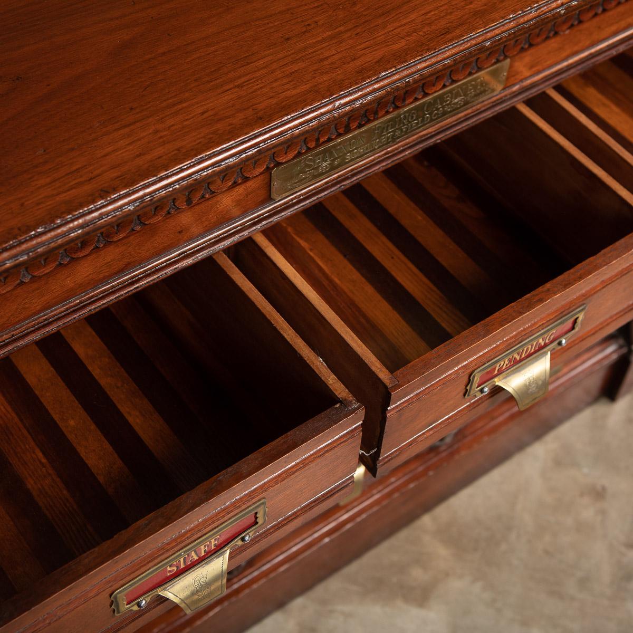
At what distance from the camera does the brass drawer pull at (192,567) appear?
about 81.9cm
Camera-wise, the spot at pixel (152,236) or the spot at pixel (386,286), which is closer?
the spot at pixel (152,236)
What depth would a depth sensor at the camera report for the spot at pixel (559,525)?
about 114.4cm
Please tell me the depth of the spot at pixel (249,63) as seen from the camera.
about 79.2cm
How far off is the brass drawer pull at (192,567) from the spot at pixel (559,525)?
about 41.8cm
